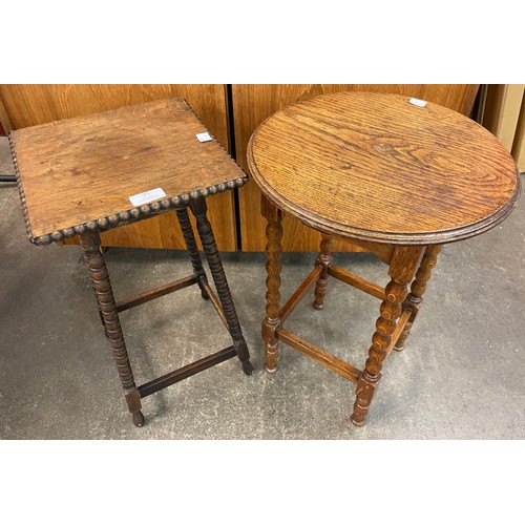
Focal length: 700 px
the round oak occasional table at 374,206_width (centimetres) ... 49
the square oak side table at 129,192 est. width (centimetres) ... 46
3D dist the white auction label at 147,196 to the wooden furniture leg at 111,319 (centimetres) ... 32
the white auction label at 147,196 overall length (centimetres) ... 7
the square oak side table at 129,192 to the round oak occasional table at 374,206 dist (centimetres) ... 49
